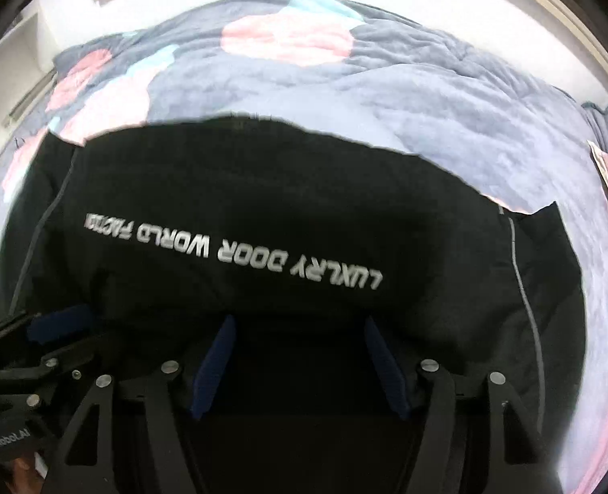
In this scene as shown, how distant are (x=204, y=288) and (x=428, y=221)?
116 millimetres

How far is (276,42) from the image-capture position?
278mm

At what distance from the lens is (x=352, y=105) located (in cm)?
22.3

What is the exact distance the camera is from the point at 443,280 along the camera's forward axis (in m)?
0.112

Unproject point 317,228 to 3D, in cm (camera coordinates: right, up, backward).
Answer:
(0.6, 0.8, -11.3)

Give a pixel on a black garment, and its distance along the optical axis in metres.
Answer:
(262, 196), 0.115 metres

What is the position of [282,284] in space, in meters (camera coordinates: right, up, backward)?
(-0.009, -0.016, -0.109)

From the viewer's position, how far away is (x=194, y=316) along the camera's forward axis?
4.17 inches

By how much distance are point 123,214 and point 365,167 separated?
0.135m

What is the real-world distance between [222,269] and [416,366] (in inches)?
3.52

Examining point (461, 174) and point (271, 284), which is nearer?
point (271, 284)

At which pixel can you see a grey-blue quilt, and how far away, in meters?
(443, 108), 0.223 meters

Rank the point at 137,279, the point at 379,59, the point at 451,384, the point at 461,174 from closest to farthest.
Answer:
1. the point at 451,384
2. the point at 137,279
3. the point at 461,174
4. the point at 379,59

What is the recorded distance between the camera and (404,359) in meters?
0.077

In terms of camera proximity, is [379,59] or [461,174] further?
[379,59]

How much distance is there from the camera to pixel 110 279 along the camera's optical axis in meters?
0.103

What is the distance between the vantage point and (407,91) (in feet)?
0.757

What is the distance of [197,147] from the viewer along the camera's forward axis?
0.407 feet

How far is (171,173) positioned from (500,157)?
0.313 m
